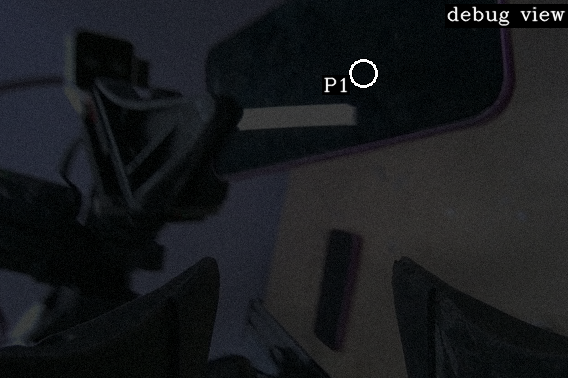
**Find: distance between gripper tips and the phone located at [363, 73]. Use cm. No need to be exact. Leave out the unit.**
7

